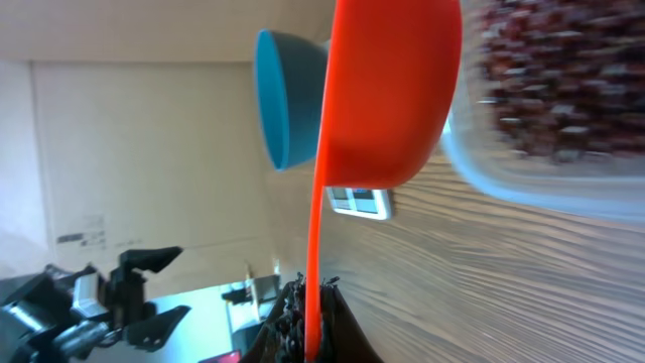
Operator: If I'm looking through this camera, how far away is pixel x=285, y=95 (mm)? Answer in a sentence.
Robot: It's roughly 320 millimetres from the lens.
Operator: Quick one: depth of pixel x=570, y=22 (mm)? Tell me briefly.
Robot: Roughly 130 millimetres from the viewpoint.
Operator: How much farther off is pixel x=206, y=89 than pixel x=391, y=128 (mm)? Tell me briefly.
Robot: About 995 millimetres further away.
Operator: depth from camera for pixel x=515, y=229
(in mm) Tell me briefly.
Robot: 214 millimetres, roughly.
Operator: Between pixel x=132, y=100 and pixel x=140, y=268, what's closest to the camera? Tell me briefly.
Robot: Pixel x=140, y=268, I think.
Operator: Not the pixel distance, the real one: how far is pixel x=391, y=128 from pixel x=140, y=268 (mm)? Tell me briefly.
Robot: Just about 533 millimetres.
